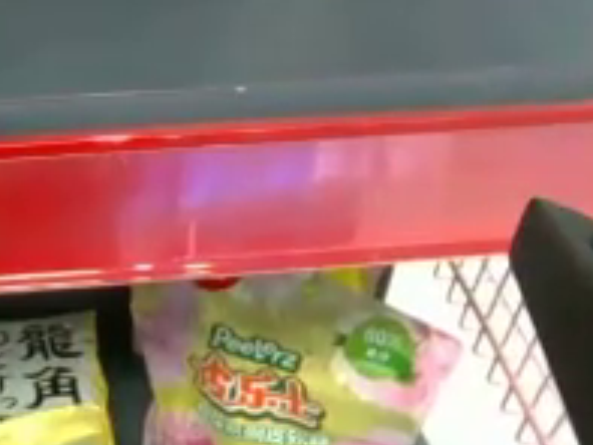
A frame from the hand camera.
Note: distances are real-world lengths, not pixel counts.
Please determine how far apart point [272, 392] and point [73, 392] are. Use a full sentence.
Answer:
The distance from point [272, 392] to point [73, 392] is 0.181 m.
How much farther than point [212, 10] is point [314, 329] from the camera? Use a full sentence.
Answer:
The extra depth of point [314, 329] over point [212, 10] is 0.246 m.
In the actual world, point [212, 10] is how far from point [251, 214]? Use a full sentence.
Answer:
As the crow flies, point [212, 10] to point [251, 214] is 0.067 m.
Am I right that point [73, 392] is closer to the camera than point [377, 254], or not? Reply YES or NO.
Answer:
NO
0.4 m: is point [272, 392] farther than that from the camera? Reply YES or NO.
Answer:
YES
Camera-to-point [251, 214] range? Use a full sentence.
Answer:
The range from the camera to point [251, 214] is 0.284 m.
